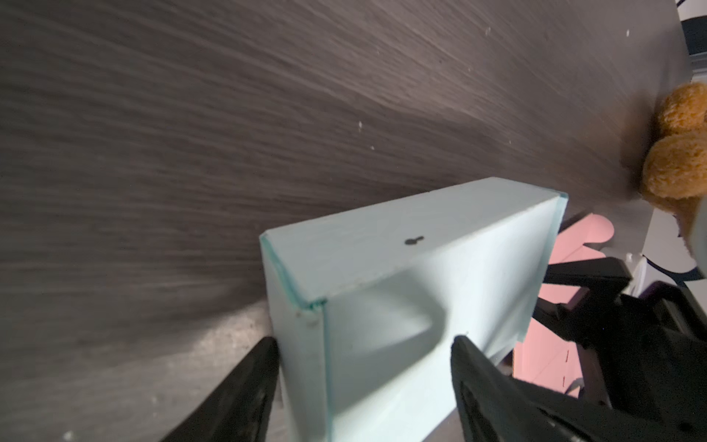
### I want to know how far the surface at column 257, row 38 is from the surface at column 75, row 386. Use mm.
130 millimetres

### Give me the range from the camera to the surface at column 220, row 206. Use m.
0.097 metres

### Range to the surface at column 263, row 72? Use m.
0.095 metres

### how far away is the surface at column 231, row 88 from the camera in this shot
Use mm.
92 millimetres

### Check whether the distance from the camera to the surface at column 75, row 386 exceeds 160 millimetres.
No

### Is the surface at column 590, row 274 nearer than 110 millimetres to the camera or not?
No

